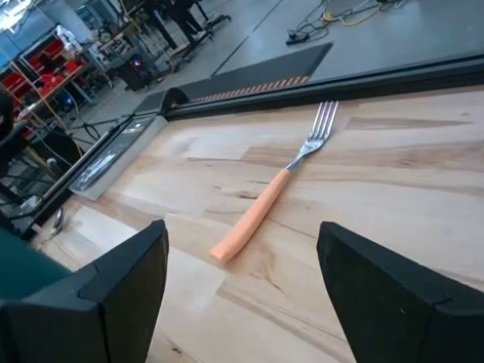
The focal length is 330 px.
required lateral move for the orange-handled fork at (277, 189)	right
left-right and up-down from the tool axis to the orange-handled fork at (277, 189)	right by 0.047 m, down by 0.062 m
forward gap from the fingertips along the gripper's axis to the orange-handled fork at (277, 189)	0.198 m
